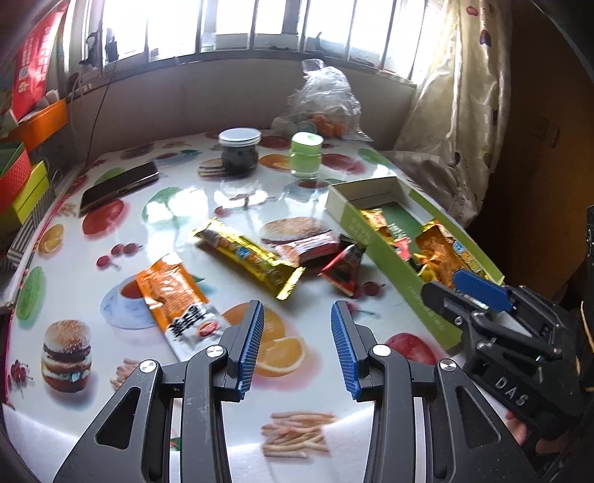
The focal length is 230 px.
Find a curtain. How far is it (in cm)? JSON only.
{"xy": [456, 111], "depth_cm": 46.5}
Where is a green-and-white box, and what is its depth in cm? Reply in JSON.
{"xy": [386, 256], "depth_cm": 23.3}
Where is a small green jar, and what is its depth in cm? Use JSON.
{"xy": [304, 154], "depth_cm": 34.1}
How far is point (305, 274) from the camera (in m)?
0.234
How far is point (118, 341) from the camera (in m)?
0.153
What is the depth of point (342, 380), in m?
0.164
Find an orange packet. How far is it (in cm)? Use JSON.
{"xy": [174, 297], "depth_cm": 18.7}
